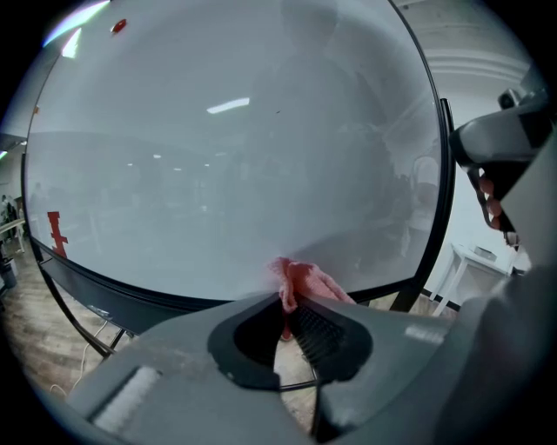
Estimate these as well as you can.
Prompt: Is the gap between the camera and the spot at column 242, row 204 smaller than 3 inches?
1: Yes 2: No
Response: 2: No

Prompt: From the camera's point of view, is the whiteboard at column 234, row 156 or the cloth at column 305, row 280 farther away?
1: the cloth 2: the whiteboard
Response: 1: the cloth

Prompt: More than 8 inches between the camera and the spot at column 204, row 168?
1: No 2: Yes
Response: 1: No

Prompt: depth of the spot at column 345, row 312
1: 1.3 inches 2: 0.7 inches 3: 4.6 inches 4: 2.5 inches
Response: 4: 2.5 inches

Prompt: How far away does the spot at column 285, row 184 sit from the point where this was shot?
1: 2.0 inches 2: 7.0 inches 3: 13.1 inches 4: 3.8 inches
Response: 4: 3.8 inches

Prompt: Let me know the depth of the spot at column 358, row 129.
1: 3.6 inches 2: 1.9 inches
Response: 1: 3.6 inches

